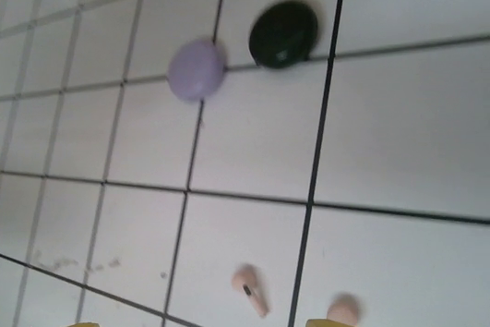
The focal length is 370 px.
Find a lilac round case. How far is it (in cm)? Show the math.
Location: (196, 71)
Endpoints: (196, 41), (196, 100)
Apparent size = 100 - 41 = 59 px
Physical size ≈ 4.7 cm
Depth = focal length * physical size / apparent size = 370 * 4.7 / 59 = 29.5 cm
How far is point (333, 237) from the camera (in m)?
0.225
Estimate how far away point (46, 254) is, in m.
0.385
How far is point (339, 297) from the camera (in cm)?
21.8
